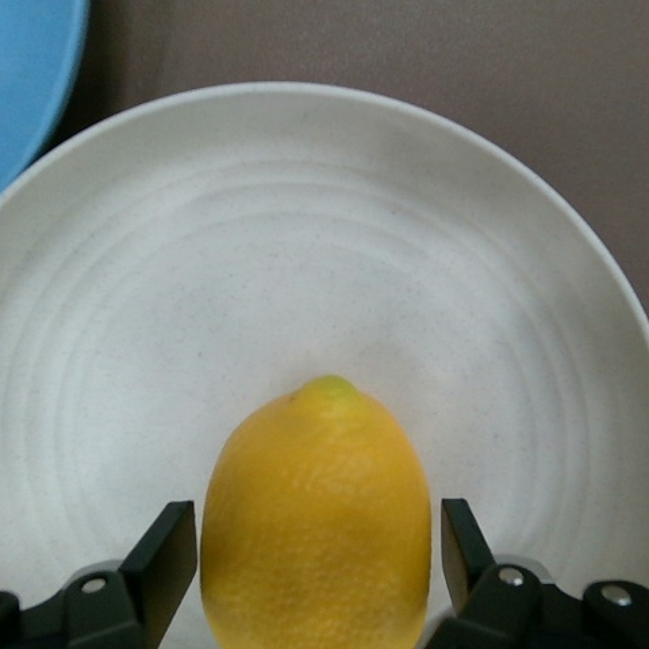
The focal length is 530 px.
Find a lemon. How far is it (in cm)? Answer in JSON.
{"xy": [317, 519], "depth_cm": 11.9}
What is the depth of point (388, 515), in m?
0.124
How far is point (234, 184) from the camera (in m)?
0.150
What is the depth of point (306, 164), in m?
0.147
